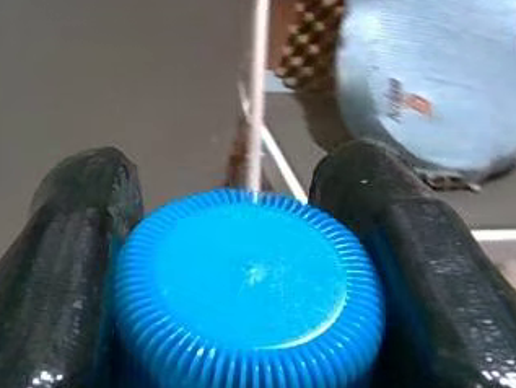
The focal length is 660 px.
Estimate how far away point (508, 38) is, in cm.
92.7
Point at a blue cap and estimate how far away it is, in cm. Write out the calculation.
Position in the image: (251, 302)
Edges: (119, 335), (381, 335)
Apparent size = 381 − 119 = 262 px
True size ≈ 2.7 cm
Distance = focal length × true size ÷ apparent size = 660 × 2.7 ÷ 262 = 6.8 cm
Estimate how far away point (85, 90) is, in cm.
44.3
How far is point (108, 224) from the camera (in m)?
0.08
